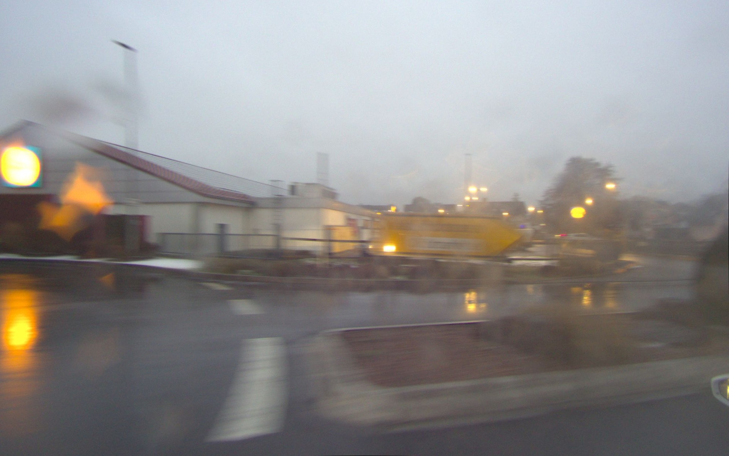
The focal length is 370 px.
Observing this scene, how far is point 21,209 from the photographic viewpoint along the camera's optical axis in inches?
720

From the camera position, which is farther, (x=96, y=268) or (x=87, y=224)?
(x=87, y=224)

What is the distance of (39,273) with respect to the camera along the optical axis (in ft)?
53.6

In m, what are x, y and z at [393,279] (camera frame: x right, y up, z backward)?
(0.82, -1.42, -11.50)

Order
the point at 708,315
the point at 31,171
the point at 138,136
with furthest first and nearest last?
the point at 31,171 > the point at 138,136 > the point at 708,315

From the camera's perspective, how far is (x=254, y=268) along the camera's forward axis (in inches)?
475

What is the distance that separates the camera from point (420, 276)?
11.7m

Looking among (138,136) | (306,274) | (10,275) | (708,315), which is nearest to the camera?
(708,315)

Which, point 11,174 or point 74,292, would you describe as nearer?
point 74,292

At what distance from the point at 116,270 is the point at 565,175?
16.1 m

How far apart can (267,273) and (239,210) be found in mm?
16501

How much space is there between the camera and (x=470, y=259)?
4286 millimetres

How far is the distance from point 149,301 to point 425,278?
1803cm

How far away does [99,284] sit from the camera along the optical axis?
1585 cm

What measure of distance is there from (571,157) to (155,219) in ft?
77.3

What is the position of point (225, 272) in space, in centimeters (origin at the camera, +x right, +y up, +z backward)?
(-454, -129, -1199)

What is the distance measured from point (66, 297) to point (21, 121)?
1445 cm

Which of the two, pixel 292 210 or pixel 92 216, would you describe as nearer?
pixel 92 216

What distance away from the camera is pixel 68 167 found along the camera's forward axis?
23466 mm

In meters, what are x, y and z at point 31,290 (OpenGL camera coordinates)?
(-14.48, -2.45, -16.10)

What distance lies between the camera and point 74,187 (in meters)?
23.3

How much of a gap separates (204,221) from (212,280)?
12459 millimetres

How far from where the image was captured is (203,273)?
11894 mm
